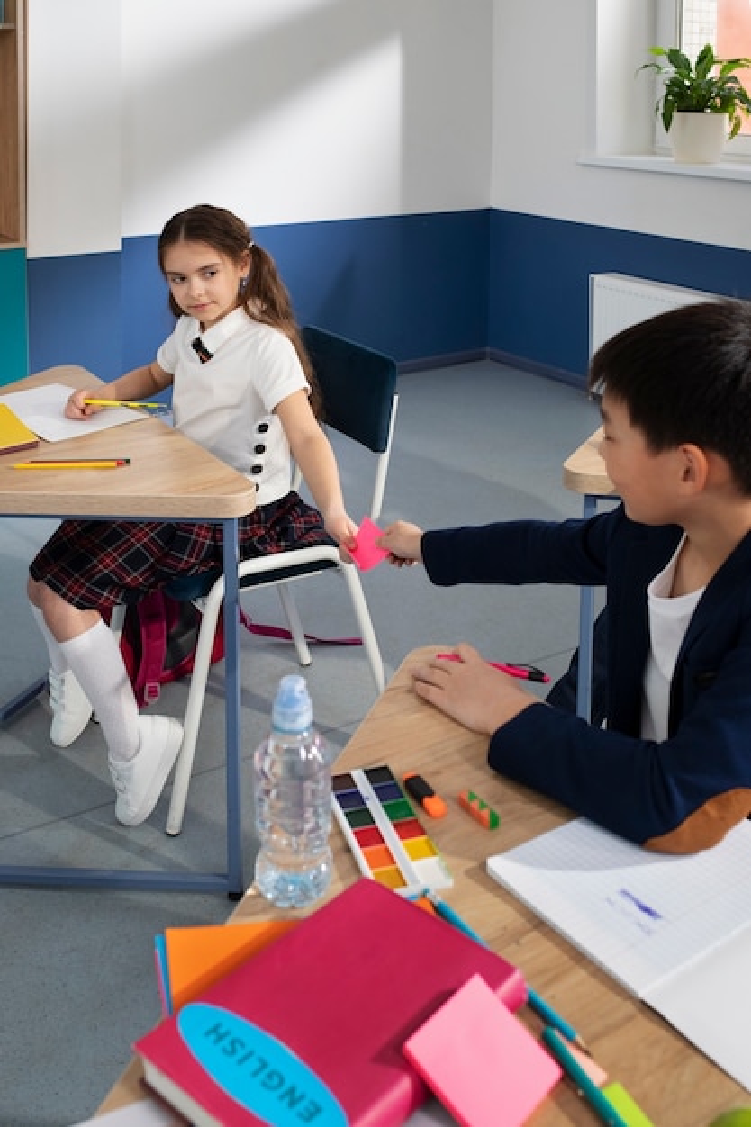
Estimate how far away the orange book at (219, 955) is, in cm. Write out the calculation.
Opposite edges: (165, 1017), (295, 920)
Actual span across the view ≈ 11.4 cm
Span in the image = √((295 − 165)² + (1017 − 920)²) = 162 px
Focal length ≈ 1350 px
Depth = focal length × actual span / span in the image = 1350 × 11.4 / 162 = 95.0 cm
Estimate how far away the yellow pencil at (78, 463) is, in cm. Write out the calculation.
Opposite edges: (13, 465), (129, 463)
Actual span across the view ≈ 17.8 cm
Span in the image = √((129 − 13)² + (465 − 463)²) = 116 px
Depth = focal length × actual span / span in the image = 1350 × 17.8 / 116 = 207.2 cm
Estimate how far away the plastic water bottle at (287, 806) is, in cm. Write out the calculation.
Opposite edges: (293, 674), (292, 910)
Actual span across the view ≈ 19.3 cm
Span in the image = √((293 − 292)² + (910 − 674)²) = 236 px
Depth = focal length × actual span / span in the image = 1350 × 19.3 / 236 = 110.4 cm
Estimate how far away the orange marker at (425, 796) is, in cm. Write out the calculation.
Opposite edges: (405, 775), (443, 816)
Actual span across the view ≈ 4.9 cm
Span in the image = √((443 − 405)² + (816 − 775)²) = 56 px
Depth = focal length × actual span / span in the image = 1350 × 4.9 / 56 = 118.1 cm
